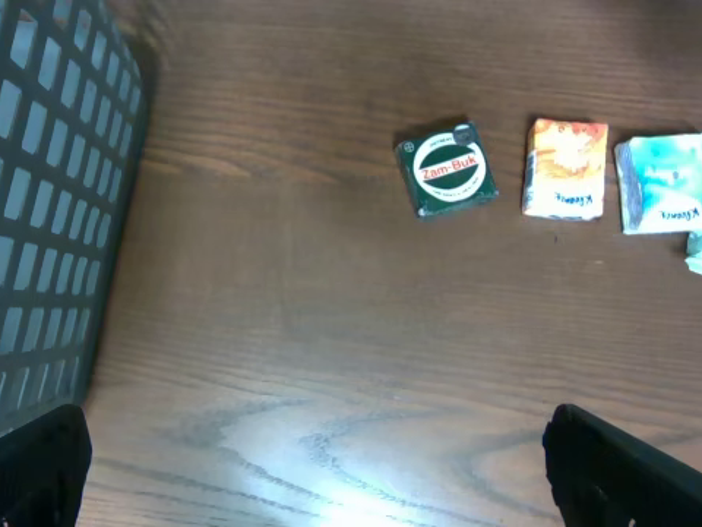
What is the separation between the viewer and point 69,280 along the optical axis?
0.301m

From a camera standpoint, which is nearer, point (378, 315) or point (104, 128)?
point (104, 128)

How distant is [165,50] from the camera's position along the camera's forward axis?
0.416 m

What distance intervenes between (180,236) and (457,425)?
10.76 inches

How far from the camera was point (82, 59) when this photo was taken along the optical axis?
268 millimetres

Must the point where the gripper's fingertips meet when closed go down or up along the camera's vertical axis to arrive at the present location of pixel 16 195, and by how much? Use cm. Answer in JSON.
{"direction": "up", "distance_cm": 6.9}

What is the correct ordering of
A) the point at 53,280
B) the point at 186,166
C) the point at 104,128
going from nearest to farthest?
the point at 53,280 < the point at 104,128 < the point at 186,166

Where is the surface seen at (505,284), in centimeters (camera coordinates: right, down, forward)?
(12.3, 1.7, 39.4)

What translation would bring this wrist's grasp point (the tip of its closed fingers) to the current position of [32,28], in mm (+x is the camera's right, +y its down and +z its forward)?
(-147, -149, 124)

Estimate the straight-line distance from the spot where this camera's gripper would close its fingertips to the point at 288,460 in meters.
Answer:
0.307

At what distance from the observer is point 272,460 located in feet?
1.224

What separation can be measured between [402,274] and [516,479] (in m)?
0.180

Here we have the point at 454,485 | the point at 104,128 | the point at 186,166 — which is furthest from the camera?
the point at 186,166

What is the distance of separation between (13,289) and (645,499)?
0.918ft

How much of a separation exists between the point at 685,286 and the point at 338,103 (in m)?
0.317

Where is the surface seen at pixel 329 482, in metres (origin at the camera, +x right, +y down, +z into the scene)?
(-0.017, 0.172, 0.372)

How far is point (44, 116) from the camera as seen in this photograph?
0.239 m

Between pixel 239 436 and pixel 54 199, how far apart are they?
22.5 cm

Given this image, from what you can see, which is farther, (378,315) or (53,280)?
(378,315)

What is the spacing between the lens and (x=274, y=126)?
40.8 centimetres

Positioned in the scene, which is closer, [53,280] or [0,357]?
[0,357]

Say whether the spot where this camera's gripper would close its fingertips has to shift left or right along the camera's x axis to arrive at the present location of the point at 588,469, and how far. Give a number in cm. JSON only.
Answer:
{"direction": "right", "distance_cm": 4.7}

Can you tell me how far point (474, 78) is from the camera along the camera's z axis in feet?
1.366

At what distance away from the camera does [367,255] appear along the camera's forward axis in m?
0.395

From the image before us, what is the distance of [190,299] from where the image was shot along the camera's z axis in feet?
1.272

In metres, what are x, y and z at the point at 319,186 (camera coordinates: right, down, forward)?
(-0.028, -0.065, 0.402)

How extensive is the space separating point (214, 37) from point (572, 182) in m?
0.327
